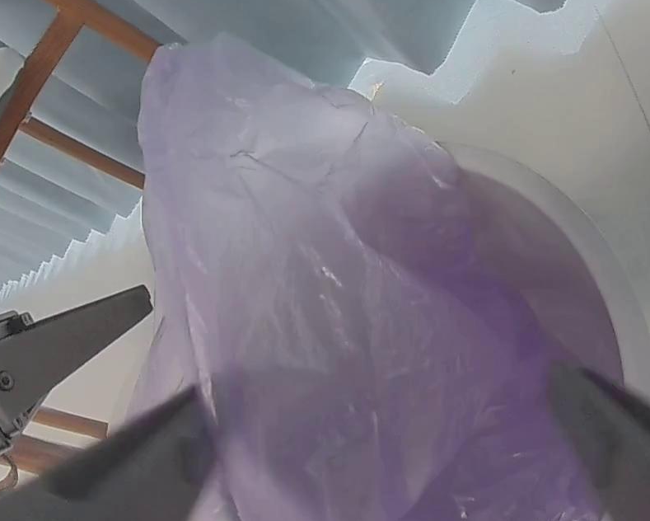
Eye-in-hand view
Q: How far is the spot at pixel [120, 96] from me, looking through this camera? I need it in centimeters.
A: 61cm
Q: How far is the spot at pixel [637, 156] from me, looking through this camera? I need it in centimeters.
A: 31cm
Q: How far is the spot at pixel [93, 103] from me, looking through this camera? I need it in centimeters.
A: 63cm
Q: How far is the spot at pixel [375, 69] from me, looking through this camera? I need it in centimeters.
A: 59cm
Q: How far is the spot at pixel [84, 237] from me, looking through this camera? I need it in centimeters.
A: 119cm
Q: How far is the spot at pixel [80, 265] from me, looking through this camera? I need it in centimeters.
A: 120cm
